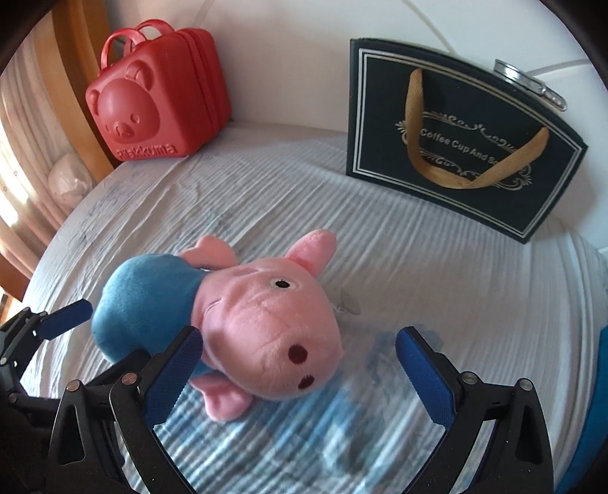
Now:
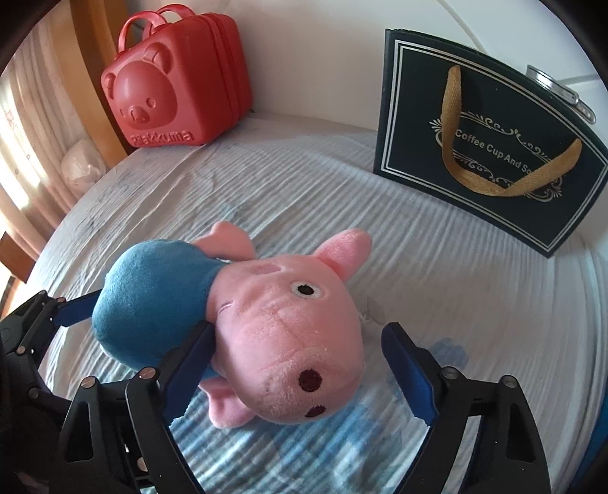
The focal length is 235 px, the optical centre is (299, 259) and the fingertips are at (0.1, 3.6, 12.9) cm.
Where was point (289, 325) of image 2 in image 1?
[273, 311]
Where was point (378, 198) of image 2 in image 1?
[351, 198]
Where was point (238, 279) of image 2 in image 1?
[223, 281]
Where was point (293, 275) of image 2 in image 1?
[270, 273]
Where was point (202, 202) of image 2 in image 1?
[188, 212]
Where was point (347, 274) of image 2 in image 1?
[316, 270]
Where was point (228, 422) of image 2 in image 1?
[225, 415]
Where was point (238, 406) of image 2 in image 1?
[232, 400]
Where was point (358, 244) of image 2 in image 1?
[323, 243]
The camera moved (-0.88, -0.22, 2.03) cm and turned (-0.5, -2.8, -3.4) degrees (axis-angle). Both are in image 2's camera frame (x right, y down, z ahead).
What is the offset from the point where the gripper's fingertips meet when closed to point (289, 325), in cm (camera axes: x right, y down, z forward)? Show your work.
Match in image 1: (273, 311)
Lens distortion: small
With the camera's turn undone = (273, 311) rotated by (0.5, 2.8, 3.4) degrees = (282, 307)
Shift in y = 307 − 325 = -18 px
Pixels from centre = 307 − 259 = 48 px
Depth = (focal length × move down − pixels from centre × move ahead) ÷ shift = (235 × (-0.22) − 48 × 2.03) ÷ (-18) = (-51.7 − 97.44) ÷ (-18) = -149.14 ÷ (-18) = 8.3 cm
Right of the camera = (x − centre x) × depth ÷ focal length = (289 − 299) × 8.3 ÷ 235 = -0.4 cm
Down from the camera = (y − centre y) × depth ÷ focal length = (325 − 259) × 8.3 ÷ 235 = 2.3 cm
Offset = (right, down, depth) − fingertips = (-0.4, 2.3, 8.3) − (0.1, 3.6, 12.9) = (-0.5, -1.3, -4.6) cm
Would closing now pinch that exact spot? no
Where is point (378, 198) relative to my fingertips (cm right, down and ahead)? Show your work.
Match in image 1: (351, 198)
Lens distortion: too large to triangulate
Depth by eye ≈ 24.5 cm
Right of the camera ≈ 8.8 cm
Down from the camera ≈ -6.8 cm
Offset = (right, down, depth) − fingertips = (8.8, -6.8, 24.5) − (0.1, 3.6, 12.9) = (8.7, -10.4, 11.6) cm
Would closing now pinch that exact spot? no
